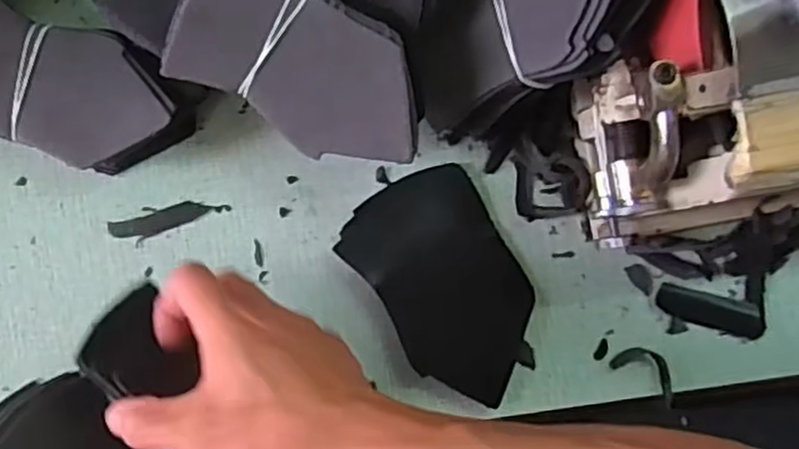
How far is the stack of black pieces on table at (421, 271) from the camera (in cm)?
45.7
